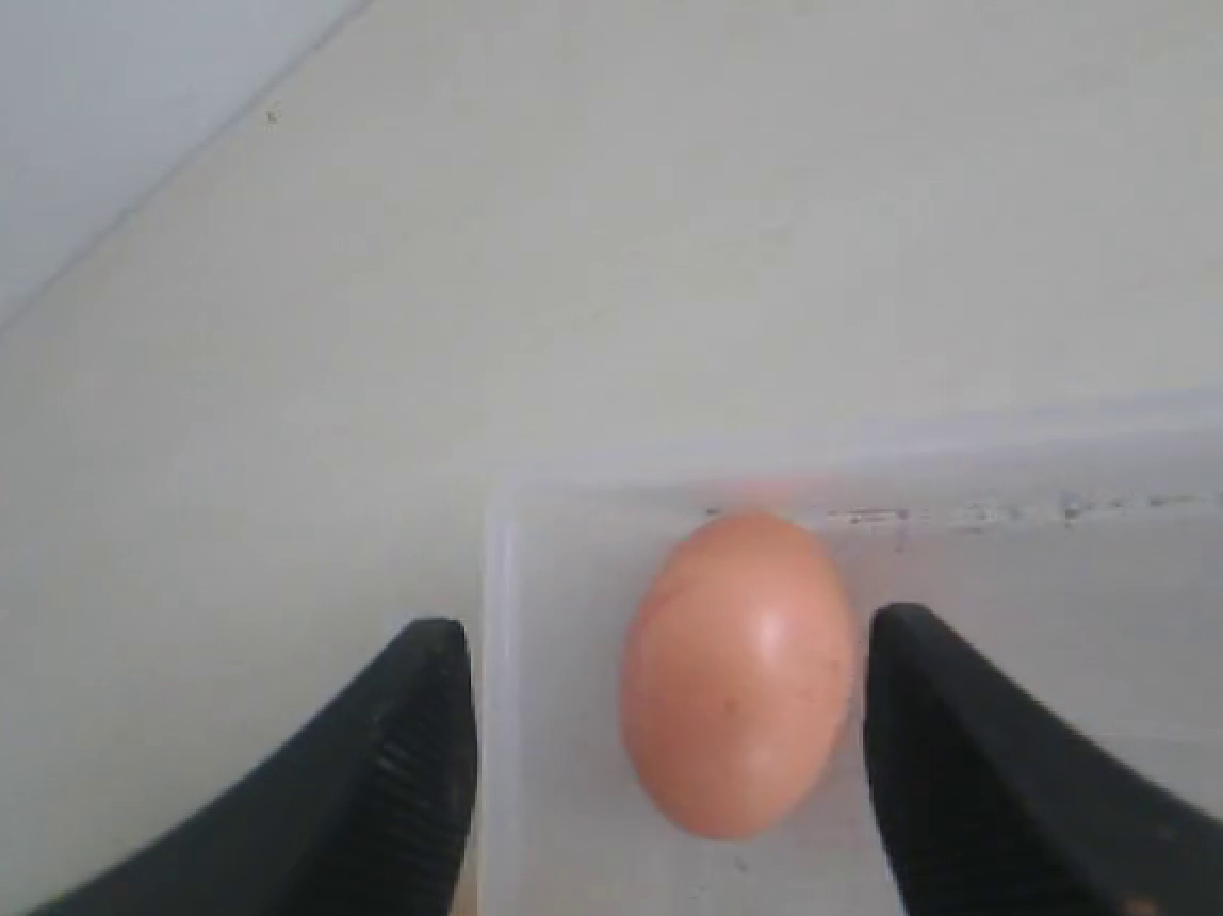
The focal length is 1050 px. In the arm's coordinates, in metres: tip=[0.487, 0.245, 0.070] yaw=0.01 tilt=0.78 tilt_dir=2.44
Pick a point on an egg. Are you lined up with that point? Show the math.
Egg: pixel (740, 674)
Spot straight below the gripper: (963, 630)
Error right in the image ≈ -0.021 m
Error up in the image ≈ -0.006 m
Image right, in the arm's axes = (cos(yaw), sin(yaw)) = (cos(0.01), sin(0.01)) = (1.000, 0.010)
Image up, in the arm's axes = (-sin(yaw), cos(yaw)) = (-0.010, 1.000)
Move = error right · image right + error up · image up = -0.021 · (1.000, 0.010) + (-0.006) · (-0.010, 1.000) = (-0.021, -0.006) m
Target = tip + move = (0.487, 0.245) + (-0.021, -0.006) = (0.466, 0.239) m
Length of the move = √((-0.021)² + (-0.006)²) = 0.022 m
Lined up (within 0.02 m)? 0.022 ≥ 0.02, so no
